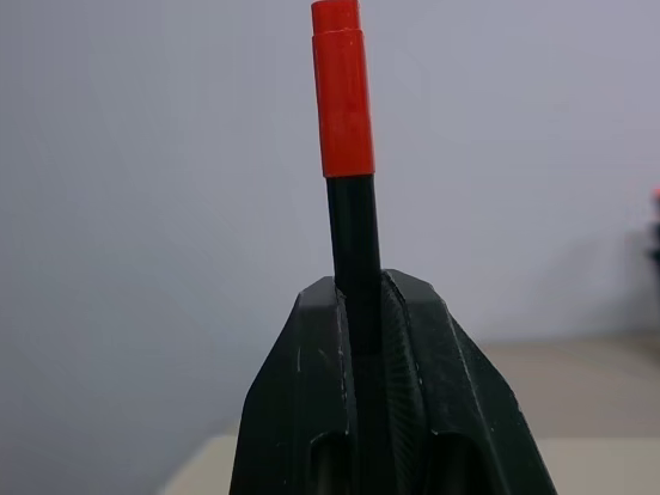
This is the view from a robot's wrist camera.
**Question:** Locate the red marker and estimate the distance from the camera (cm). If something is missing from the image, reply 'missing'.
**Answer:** <342, 91>, 9.1cm

